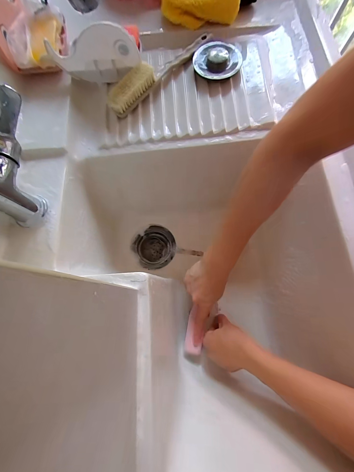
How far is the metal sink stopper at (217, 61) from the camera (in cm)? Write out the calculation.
Endpoints: (192, 61), (242, 61)
True span ~ 8.7 cm
Apparent span = 242 - 192 = 50 px
Focal length ~ 210 px
Depth = focal length * true span / apparent span = 210 * 8.7 / 50 = 36.5 cm
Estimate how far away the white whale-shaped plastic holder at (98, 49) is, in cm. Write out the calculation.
Endpoints: (46, 51), (140, 51)
True span ~ 15.4 cm
Apparent span = 140 - 46 = 94 px
Depth = focal length * true span / apparent span = 210 * 15.4 / 94 = 34.4 cm
